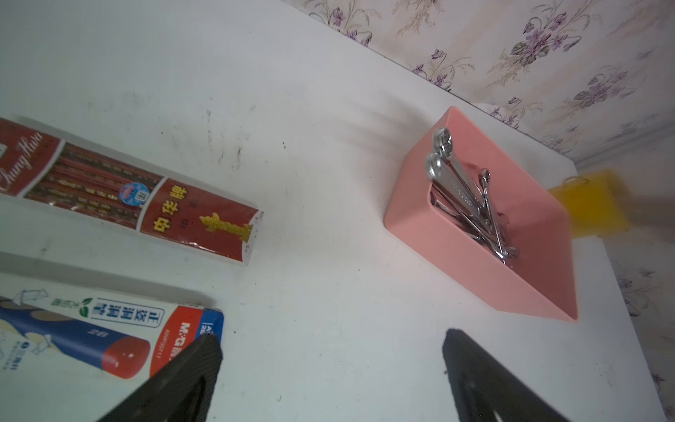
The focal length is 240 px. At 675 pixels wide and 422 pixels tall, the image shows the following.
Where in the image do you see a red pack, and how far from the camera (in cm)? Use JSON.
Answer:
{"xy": [127, 197], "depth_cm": 19.5}

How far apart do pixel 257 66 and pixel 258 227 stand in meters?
0.215

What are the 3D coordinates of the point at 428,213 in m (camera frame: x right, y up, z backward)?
(0.093, -0.005, -0.234)

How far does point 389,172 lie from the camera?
0.341m

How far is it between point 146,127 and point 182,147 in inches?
1.45

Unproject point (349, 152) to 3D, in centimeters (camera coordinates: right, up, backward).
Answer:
(2.2, 7.2, -32.6)

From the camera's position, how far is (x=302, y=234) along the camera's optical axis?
10.13 inches

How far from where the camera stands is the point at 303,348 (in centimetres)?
21.6

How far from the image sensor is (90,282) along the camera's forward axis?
176 millimetres

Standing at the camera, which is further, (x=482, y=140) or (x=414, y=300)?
(x=482, y=140)

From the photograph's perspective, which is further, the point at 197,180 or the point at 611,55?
the point at 611,55

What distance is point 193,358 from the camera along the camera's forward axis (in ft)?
0.258

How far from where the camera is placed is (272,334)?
0.689 ft

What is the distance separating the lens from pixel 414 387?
0.815ft

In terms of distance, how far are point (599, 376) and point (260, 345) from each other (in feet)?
1.785

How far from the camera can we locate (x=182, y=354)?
0.079 metres

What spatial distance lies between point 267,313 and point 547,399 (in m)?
0.397

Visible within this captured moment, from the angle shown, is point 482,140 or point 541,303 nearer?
point 541,303
